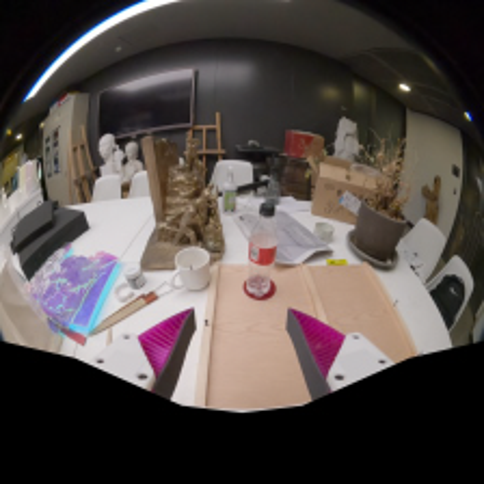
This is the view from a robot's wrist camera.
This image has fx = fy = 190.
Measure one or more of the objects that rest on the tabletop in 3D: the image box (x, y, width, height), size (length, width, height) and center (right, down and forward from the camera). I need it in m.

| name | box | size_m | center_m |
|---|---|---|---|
| white mug | [171, 246, 39, 44] | [0.106, 0.097, 0.088] | [-0.138, 0.079, 0.491] |

